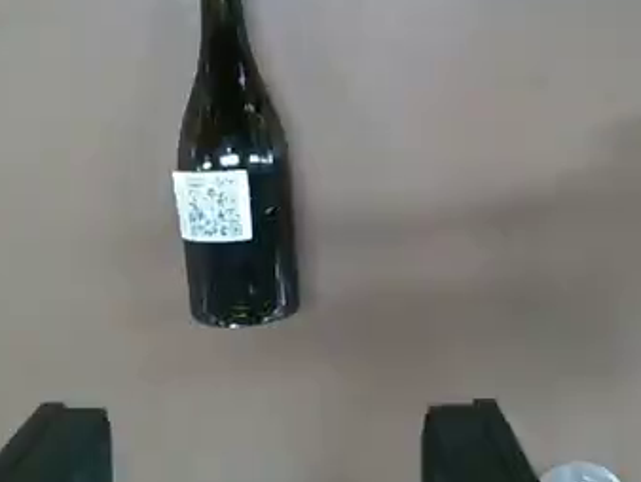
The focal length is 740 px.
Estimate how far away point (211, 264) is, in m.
0.529
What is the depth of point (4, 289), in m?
0.618
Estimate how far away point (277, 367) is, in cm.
63.0
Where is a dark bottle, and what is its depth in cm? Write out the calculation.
Location: (230, 179)
Edge pixels: (183, 128), (279, 120)
Span in the image = √((279 − 183)² + (128 − 120)²) = 96 px
Real span ≈ 7.1 cm
Depth = focal length × real span / span in the image = 740 × 7.1 / 96 = 54.7 cm
